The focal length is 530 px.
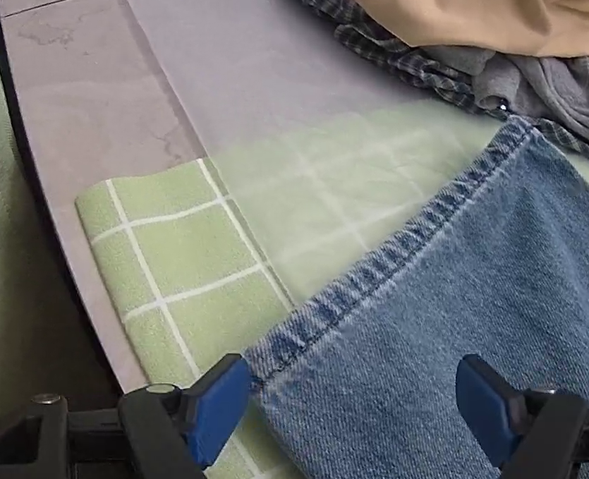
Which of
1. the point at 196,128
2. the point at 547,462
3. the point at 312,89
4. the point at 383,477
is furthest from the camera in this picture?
the point at 312,89

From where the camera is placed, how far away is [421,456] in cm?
17.3

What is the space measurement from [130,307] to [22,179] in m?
0.122

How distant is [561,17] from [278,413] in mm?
280

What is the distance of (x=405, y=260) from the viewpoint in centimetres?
22.0

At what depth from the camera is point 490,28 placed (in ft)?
0.890

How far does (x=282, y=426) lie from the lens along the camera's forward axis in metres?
0.173

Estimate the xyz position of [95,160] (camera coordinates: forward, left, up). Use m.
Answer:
(0.238, 0.095, 0.037)

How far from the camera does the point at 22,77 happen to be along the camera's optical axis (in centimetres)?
26.2

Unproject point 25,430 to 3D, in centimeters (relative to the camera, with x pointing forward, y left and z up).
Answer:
(8.6, 5.2, -3.5)

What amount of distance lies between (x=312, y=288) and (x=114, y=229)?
3.41 inches

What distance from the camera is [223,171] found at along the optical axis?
0.800 feet

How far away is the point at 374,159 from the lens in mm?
267

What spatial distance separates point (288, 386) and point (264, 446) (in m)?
0.023

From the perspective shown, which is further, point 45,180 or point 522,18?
point 522,18

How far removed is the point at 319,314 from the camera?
19.7cm

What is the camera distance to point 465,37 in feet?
0.886

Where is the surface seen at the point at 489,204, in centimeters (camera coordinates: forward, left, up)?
(24.6, -9.5, 1.7)

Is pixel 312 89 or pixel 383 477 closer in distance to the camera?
pixel 383 477

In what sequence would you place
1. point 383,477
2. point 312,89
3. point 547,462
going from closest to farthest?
point 547,462 → point 383,477 → point 312,89

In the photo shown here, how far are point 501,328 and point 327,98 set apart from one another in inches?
6.15
